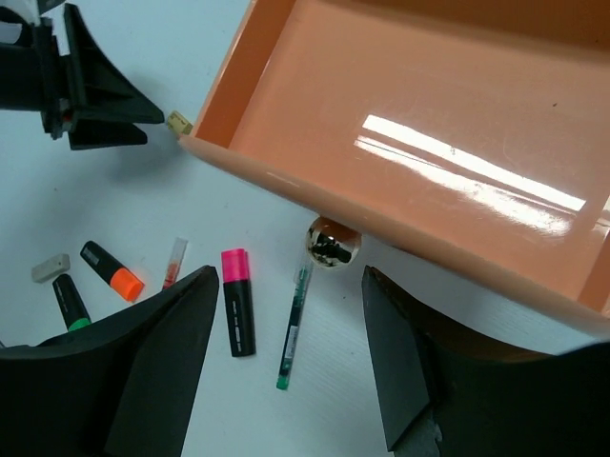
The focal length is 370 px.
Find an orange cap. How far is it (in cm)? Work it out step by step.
Position in the image: (124, 281)
Edge pixels: (114, 274), (138, 294)
Apparent size = sqrt((138 - 114)**2 + (294 - 274)**2) = 31 px
Actual size ~ 3.7 cm
Distance = focal length * actual size / apparent size = 370 * 3.7 / 31 = 44.2 cm
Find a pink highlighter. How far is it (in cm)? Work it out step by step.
Position in the image: (235, 270)
Edge pixels: (233, 250), (243, 355)
Apparent size = sqrt((243 - 233)**2 + (355 - 250)**2) = 105 px
Actual size ~ 10.3 cm
Distance = focal length * actual size / apparent size = 370 * 10.3 / 105 = 36.3 cm
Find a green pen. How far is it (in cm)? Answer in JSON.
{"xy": [303, 285], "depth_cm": 35.8}
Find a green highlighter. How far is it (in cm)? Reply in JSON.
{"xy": [74, 314], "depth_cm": 43.9}
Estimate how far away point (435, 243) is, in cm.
10.7
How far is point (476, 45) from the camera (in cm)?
16.9
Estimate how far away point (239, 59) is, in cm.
19.3
